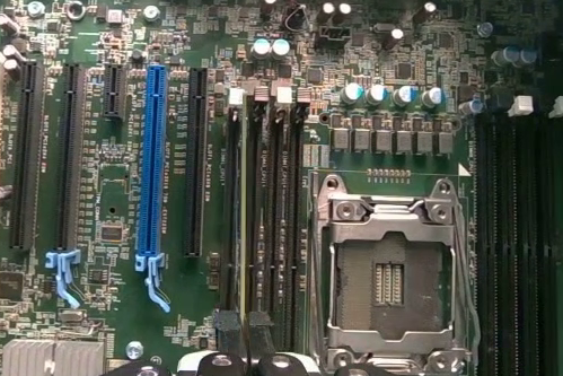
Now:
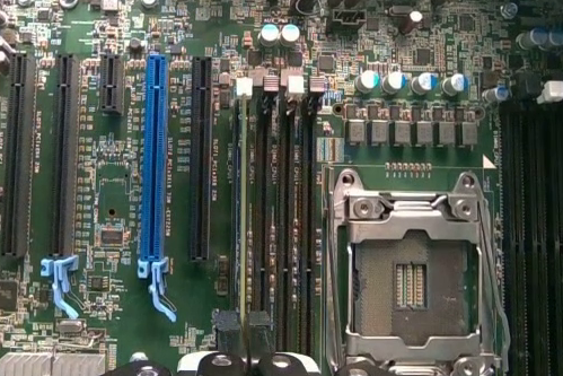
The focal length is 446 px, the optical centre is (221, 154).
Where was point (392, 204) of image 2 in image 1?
[372, 208]
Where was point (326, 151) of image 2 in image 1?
[312, 157]
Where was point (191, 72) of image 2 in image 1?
[188, 82]
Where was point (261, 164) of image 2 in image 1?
[251, 168]
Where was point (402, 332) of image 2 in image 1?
[380, 327]
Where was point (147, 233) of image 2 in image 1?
[144, 230]
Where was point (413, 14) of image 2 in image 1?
[394, 31]
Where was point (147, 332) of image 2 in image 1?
[142, 322]
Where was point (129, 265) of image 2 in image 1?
[127, 260]
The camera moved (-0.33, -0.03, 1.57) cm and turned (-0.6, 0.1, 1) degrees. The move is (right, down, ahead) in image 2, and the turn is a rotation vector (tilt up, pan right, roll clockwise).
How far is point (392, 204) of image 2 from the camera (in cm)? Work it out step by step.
Same point in image 1: (372, 208)
Lens distortion: small
With the camera's turn undone = (372, 208) rotated by (0.6, -0.1, -1) degrees = (372, 201)
Shift in x = 372 − 392 = -20 px
Pixels from centre = 372 − 221 = 151 px
Depth = (focal length × move right − pixels from centre × move ahead) / shift = (446 × (-0.33) − 151 × 1.57) / (-20) = (-147.18 − 237.07) / (-20) = -384.25 / (-20) = 19.2 cm
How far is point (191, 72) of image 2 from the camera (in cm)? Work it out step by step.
Same point in image 1: (188, 82)
Lens distortion: small
With the camera's turn undone = (188, 82) rotated by (0.6, -0.1, -1) degrees = (186, 78)
Shift in y = 78 − 72 = 6 px, too small to triangulate
Depth ≈ 20.0 cm
